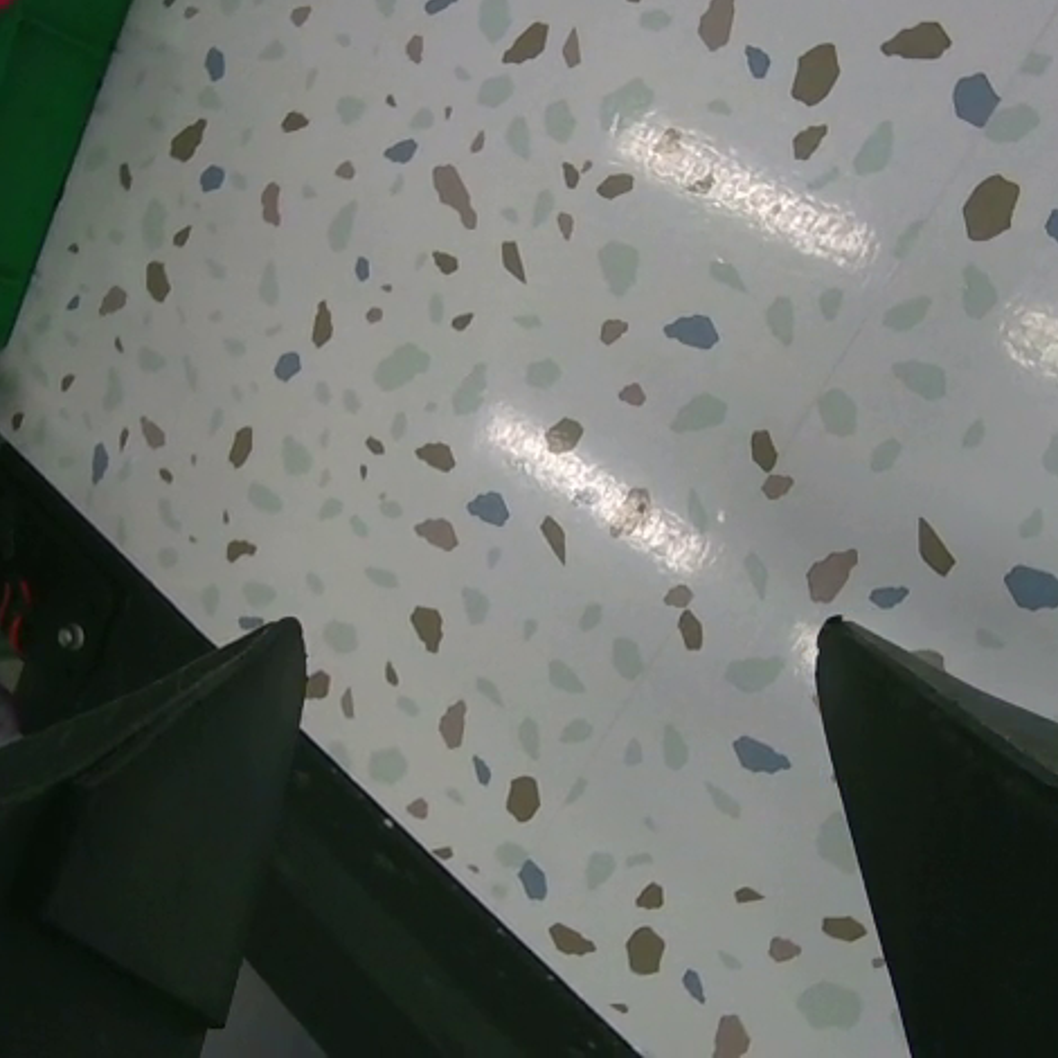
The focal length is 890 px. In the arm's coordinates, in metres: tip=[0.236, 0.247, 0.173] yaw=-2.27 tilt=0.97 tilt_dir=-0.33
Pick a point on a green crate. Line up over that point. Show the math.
Green crate: at (41, 66)
Spot straight below the gripper: (791, 586)
Error right in the image ≈ -0.337 m
Error up in the image ≈ 0.236 m
Image right, in the arm's axes = (cos(yaw), sin(yaw)) = (cos(-2.27), sin(-2.27)) = (-0.644, -0.765)
Image up, in the arm's axes = (-sin(yaw), cos(yaw)) = (0.765, -0.644)
Move = error right × image right + error up × image up = -0.337 × (-0.644, -0.765) + 0.236 × (0.765, -0.644) = (0.398, 0.106) m
Target = tip + move = (0.236, 0.247) + (0.398, 0.106) = (0.634, 0.353) m
Distance to move = √(0.398² + 0.106²) = 0.412 m
Lined up to begin with (within 0.02 m)? 0.412 ≥ 0.02, so no
